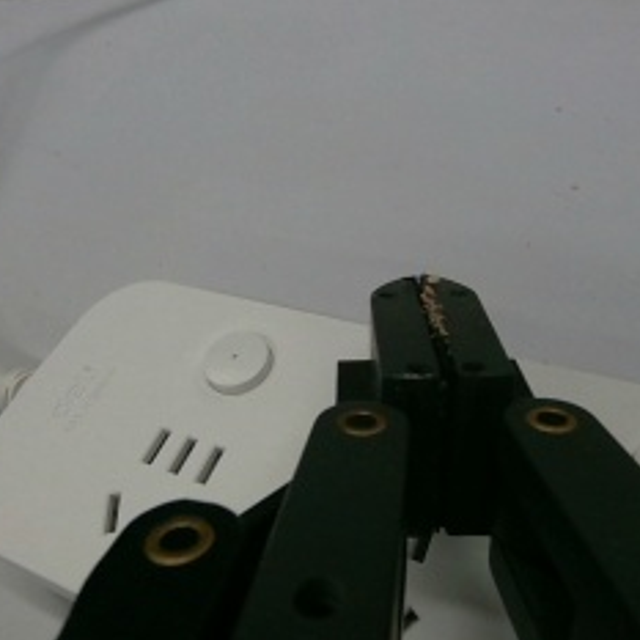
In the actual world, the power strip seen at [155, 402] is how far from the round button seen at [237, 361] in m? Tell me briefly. Approximately 0.019 m.
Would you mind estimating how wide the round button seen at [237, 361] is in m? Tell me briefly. Somewhere near 0.015 m.
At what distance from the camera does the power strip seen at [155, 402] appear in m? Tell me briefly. Somewhere near 0.126 m.
